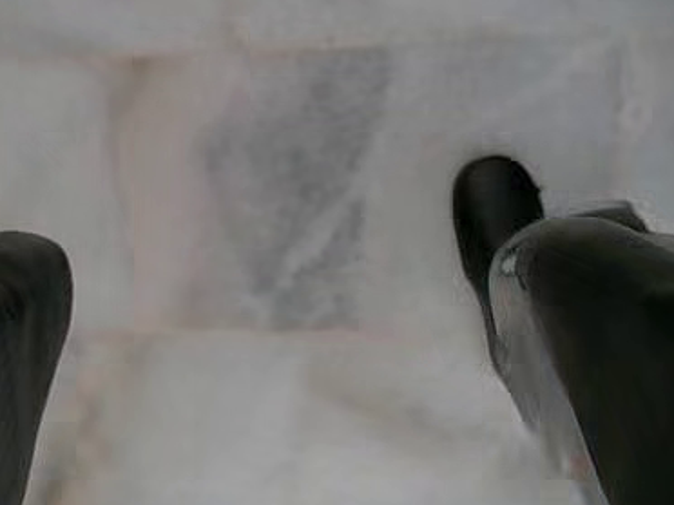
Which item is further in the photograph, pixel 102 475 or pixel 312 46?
pixel 102 475

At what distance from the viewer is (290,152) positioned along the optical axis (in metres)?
0.619

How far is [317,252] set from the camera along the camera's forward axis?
2.079 ft

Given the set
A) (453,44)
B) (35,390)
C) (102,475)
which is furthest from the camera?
(102,475)

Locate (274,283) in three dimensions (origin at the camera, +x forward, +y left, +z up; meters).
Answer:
(0.643, 0.056, -0.027)

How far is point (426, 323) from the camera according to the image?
635 mm

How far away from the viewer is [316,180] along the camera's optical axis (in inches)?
24.48

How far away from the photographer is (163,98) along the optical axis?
0.621 meters

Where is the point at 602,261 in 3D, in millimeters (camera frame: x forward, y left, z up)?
(89, -31, -1)

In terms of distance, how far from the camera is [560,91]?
58.7cm

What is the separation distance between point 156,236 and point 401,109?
241 mm

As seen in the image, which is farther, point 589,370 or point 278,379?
point 278,379

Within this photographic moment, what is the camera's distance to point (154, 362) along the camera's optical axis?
670 millimetres

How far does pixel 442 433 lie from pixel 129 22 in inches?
17.62

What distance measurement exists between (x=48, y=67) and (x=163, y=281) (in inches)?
8.66

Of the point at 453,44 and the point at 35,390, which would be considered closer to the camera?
the point at 35,390

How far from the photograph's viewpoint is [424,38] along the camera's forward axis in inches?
23.21

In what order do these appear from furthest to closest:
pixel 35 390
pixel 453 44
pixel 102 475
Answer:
1. pixel 102 475
2. pixel 453 44
3. pixel 35 390

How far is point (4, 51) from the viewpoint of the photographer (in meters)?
0.633

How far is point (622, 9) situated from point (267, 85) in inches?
11.02

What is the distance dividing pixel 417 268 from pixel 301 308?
0.106 m

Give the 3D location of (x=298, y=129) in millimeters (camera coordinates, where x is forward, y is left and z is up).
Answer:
(615, 34, 104)
